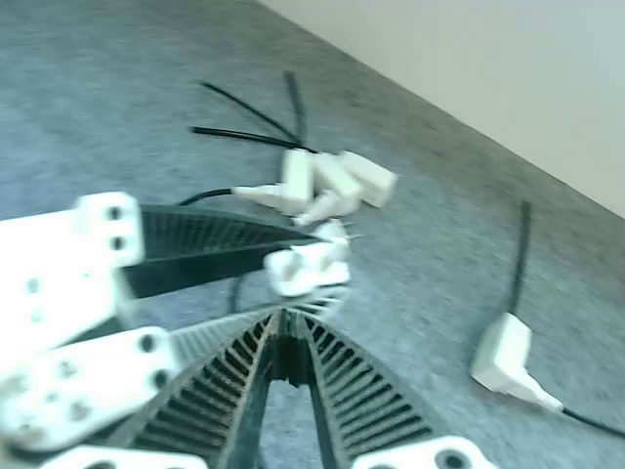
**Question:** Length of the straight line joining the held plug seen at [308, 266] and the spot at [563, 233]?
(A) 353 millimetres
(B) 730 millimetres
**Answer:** A

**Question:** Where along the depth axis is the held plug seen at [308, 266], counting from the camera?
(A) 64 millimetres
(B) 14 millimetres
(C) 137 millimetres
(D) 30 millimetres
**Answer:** C

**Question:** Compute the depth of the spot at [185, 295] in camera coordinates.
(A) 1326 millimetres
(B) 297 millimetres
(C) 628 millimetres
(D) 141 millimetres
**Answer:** B

